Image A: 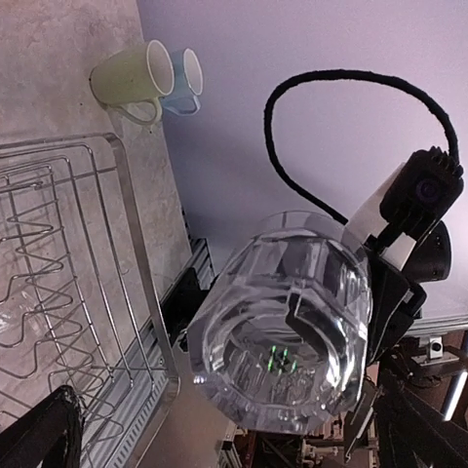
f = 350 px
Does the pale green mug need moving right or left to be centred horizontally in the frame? Right
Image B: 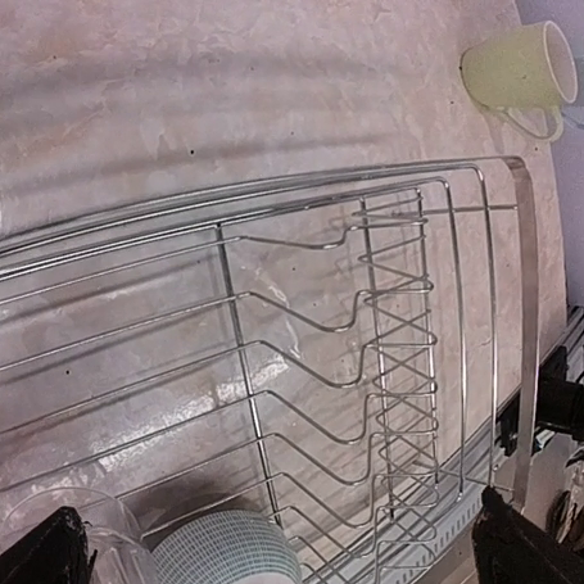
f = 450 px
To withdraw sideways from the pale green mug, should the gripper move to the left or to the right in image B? Left
